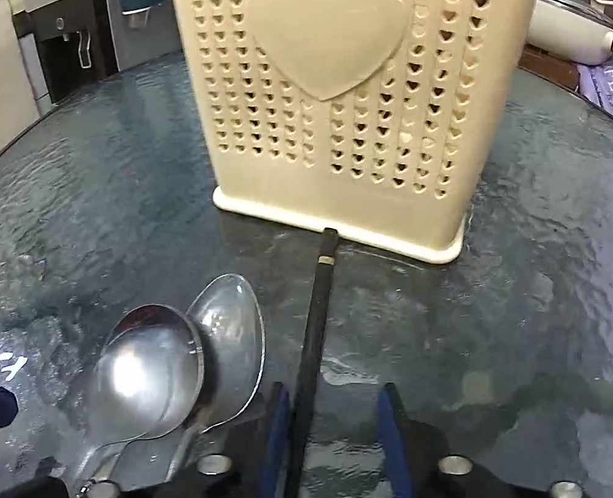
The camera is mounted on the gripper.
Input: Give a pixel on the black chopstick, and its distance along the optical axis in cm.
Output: (310, 343), 14.6 centimetres
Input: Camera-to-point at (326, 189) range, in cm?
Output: 17.1 centimetres
